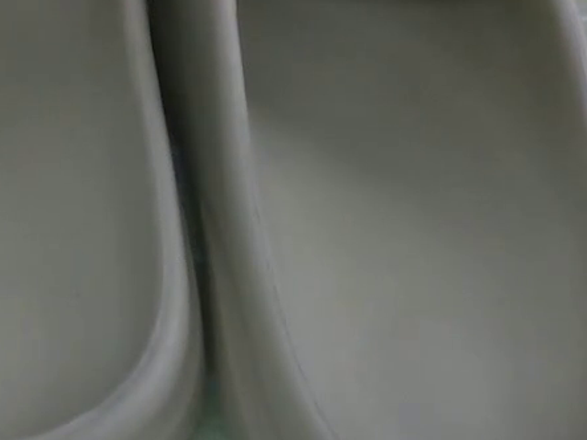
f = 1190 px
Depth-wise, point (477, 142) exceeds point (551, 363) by 5 cm.
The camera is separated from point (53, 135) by 28 cm.
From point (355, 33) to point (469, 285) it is 9 cm.
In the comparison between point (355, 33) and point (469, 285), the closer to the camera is point (469, 285).
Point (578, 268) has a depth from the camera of 26 cm.
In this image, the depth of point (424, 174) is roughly 29 cm.
